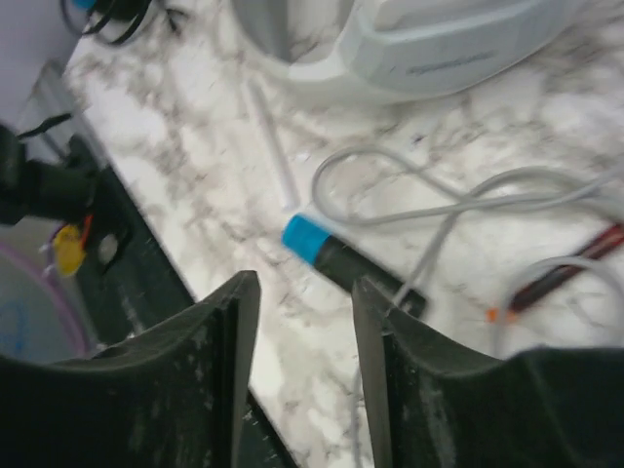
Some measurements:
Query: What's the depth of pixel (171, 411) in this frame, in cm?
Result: About 7.2 centimeters from the camera.
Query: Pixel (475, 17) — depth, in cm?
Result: That's 15.3 centimeters.
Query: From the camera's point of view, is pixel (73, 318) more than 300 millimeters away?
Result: Yes.
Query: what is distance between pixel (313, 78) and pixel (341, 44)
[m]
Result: Close to 0.026 meters.
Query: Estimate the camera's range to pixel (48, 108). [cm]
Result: 55.6 centimeters.
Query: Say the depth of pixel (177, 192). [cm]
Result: Approximately 36.3 centimeters.
